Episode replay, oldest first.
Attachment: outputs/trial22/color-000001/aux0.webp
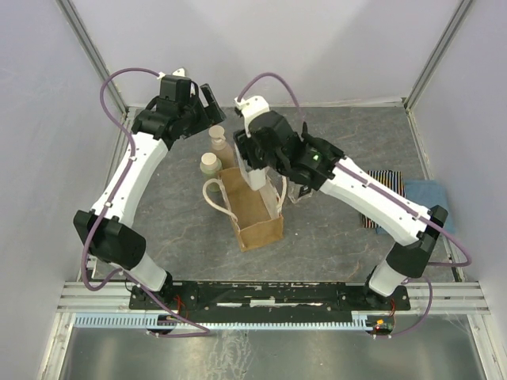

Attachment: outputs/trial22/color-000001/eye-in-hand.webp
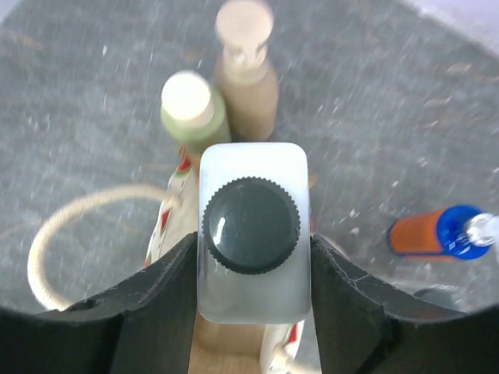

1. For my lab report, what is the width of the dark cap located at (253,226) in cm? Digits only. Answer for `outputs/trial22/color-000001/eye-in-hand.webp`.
3.6
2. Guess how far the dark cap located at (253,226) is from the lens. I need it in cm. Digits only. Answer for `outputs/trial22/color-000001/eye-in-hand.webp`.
12.5
